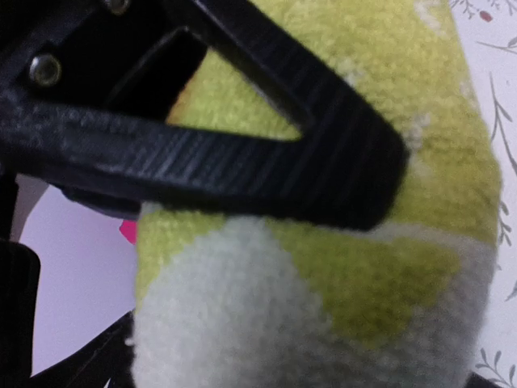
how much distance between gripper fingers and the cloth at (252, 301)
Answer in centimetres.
6.7 centimetres, roughly.

